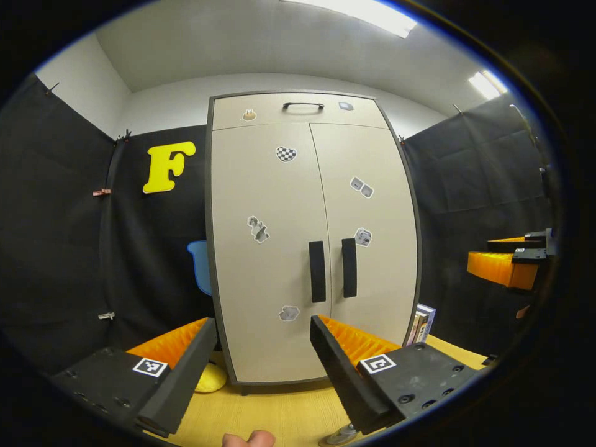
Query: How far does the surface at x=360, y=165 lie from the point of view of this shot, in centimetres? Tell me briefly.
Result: Approximately 47.8 centimetres.
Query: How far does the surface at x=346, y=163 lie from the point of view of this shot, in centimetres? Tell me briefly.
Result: Approximately 47.4 centimetres.
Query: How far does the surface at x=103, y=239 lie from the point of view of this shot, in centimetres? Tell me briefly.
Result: Approximately 60.8 centimetres.
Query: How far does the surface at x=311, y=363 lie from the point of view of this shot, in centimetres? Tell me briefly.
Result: Approximately 39.9 centimetres.
